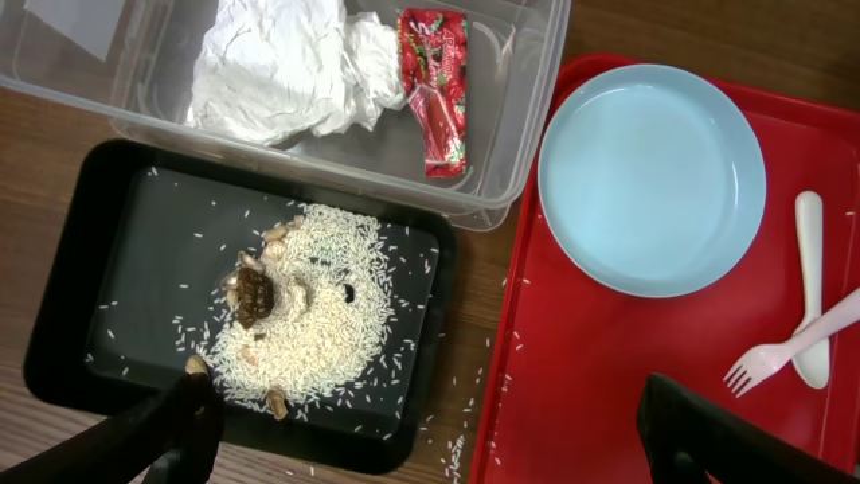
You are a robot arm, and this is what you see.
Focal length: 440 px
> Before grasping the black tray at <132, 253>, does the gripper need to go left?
Yes.
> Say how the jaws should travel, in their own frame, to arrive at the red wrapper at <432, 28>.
Right by 0.1 cm, up by 7.3 cm and forward by 30.9 cm.
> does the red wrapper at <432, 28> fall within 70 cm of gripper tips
Yes.
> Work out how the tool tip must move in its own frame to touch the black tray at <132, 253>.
Left by 23.1 cm, down by 8.2 cm and forward by 22.5 cm.
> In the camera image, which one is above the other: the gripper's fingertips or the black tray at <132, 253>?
The black tray at <132, 253>.
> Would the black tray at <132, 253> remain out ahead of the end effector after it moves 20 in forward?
No.
